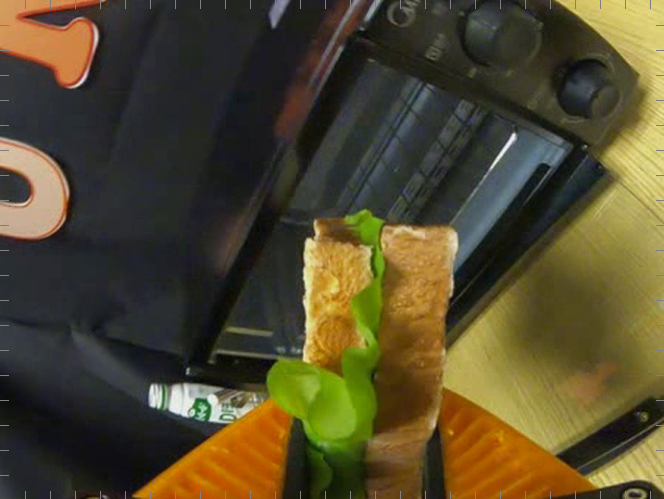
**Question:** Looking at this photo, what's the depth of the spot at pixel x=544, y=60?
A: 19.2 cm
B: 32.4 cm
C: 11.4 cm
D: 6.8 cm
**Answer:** A: 19.2 cm

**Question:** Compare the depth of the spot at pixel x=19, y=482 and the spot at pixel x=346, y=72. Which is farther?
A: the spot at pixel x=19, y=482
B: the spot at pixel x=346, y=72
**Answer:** A: the spot at pixel x=19, y=482

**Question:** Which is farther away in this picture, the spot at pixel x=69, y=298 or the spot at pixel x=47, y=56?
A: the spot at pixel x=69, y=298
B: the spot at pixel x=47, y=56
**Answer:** A: the spot at pixel x=69, y=298

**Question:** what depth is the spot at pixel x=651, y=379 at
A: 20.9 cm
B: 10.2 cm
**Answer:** A: 20.9 cm

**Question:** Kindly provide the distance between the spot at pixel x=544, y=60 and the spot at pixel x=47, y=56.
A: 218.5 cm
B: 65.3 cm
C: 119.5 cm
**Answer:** B: 65.3 cm

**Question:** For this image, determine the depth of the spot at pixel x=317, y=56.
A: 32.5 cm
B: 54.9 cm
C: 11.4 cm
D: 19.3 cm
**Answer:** D: 19.3 cm

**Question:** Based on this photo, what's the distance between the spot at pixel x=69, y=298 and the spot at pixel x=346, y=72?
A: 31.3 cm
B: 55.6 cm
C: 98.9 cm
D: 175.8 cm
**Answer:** C: 98.9 cm

